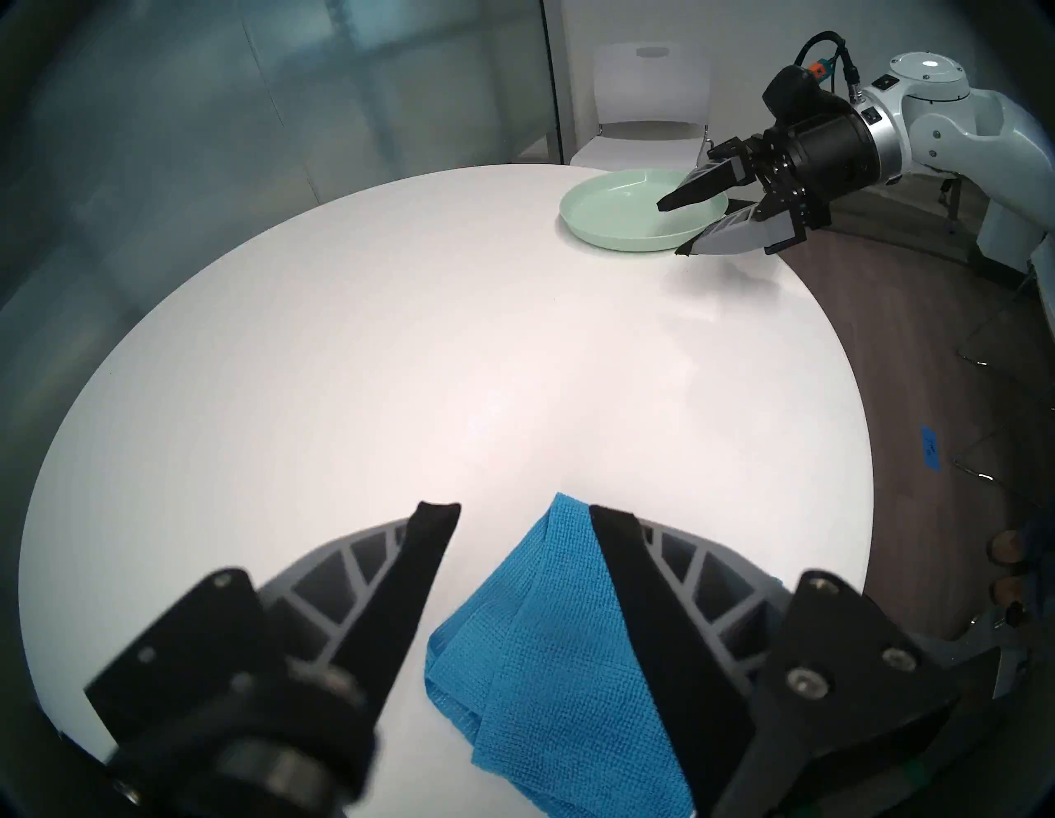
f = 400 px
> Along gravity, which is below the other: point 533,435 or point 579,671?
Point 533,435 is lower.
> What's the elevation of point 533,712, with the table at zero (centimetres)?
Its height is 1.6 cm.
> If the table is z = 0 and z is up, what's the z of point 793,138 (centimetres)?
It's 11.8 cm up.
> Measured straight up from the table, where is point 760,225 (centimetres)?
It's 6.2 cm up.
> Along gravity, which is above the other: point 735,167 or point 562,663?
It's point 735,167.
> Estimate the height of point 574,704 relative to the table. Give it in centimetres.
Its height is 1.9 cm.
